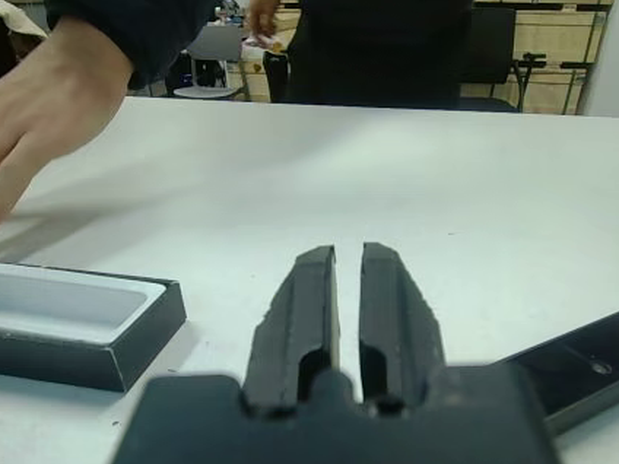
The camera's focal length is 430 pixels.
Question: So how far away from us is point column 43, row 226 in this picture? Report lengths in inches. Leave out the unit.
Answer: 12.2

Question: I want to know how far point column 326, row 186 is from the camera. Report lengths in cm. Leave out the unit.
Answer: 36.4

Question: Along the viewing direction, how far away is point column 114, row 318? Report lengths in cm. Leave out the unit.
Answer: 19.5

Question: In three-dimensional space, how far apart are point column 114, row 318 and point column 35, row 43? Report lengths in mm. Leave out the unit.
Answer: 2596

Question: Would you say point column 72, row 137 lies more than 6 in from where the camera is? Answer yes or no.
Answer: yes

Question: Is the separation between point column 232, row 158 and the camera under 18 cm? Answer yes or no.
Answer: no

